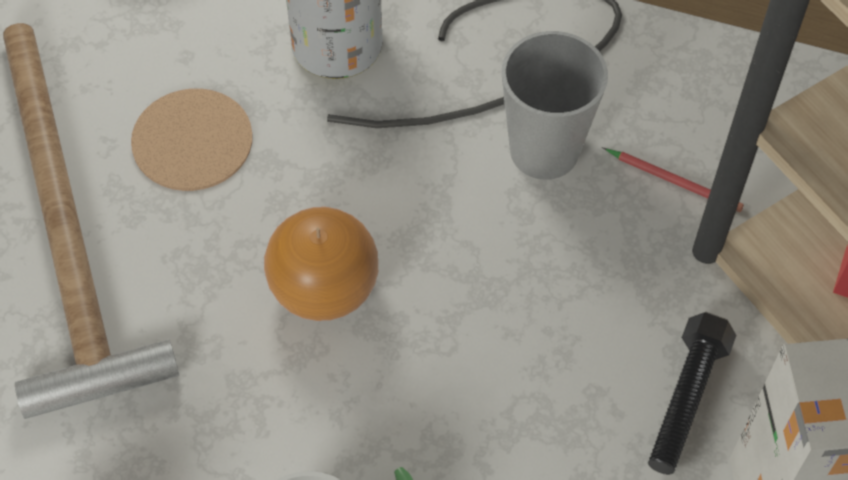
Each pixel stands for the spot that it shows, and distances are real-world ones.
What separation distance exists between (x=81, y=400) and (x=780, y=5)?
53.8 cm

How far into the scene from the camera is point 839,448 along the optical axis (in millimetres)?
857

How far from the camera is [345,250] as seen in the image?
1.043 m

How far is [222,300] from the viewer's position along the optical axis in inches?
43.46

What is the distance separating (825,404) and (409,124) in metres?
0.435

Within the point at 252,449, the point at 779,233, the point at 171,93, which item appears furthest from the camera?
the point at 171,93

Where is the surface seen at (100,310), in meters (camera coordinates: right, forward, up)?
(-0.236, 1.099, -0.051)

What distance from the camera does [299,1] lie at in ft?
3.716

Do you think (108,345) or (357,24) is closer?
(108,345)

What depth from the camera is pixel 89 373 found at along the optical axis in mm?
1044

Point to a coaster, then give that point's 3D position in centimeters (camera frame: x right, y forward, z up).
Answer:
(191,139), at (-18.1, 117.1, 7.8)

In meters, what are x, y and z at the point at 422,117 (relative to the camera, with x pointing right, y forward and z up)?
(-0.001, 1.182, 0.096)

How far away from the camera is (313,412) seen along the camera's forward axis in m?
1.059

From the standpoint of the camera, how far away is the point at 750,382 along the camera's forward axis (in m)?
1.072

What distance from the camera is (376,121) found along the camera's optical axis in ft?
3.866

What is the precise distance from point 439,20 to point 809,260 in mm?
358

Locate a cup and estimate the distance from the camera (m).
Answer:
(551, 87), 1.150 m

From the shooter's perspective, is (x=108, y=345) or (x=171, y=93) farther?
(x=171, y=93)

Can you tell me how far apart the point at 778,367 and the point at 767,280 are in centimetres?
20.7
